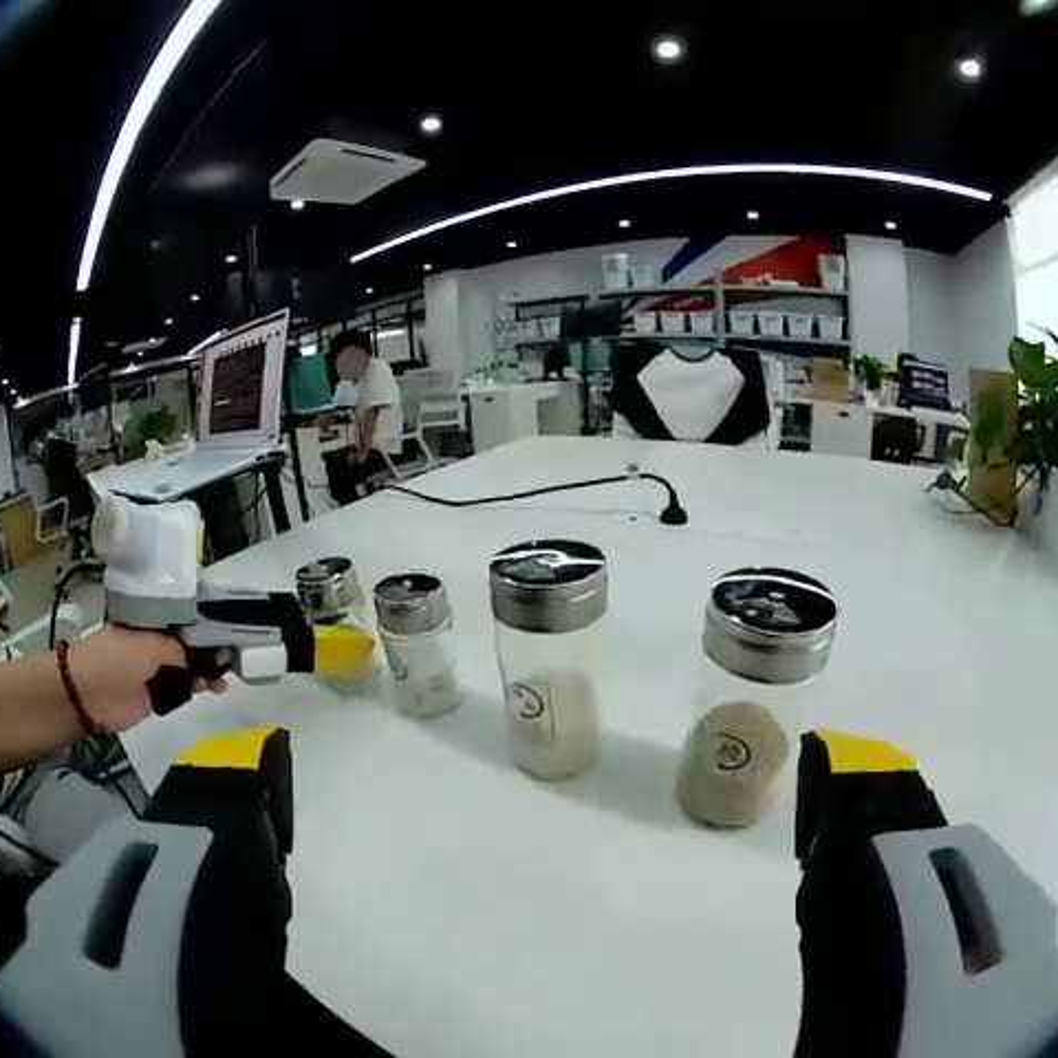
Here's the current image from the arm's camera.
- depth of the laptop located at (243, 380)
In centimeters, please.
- Roughly 70.3 cm
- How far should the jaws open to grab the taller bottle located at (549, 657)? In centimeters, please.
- Roughly 4.4 cm
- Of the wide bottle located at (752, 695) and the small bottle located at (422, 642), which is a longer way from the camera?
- The small bottle
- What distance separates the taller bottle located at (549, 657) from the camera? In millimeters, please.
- Roughly 198 mm
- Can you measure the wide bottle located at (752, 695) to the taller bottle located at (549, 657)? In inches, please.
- Roughly 3.5 in
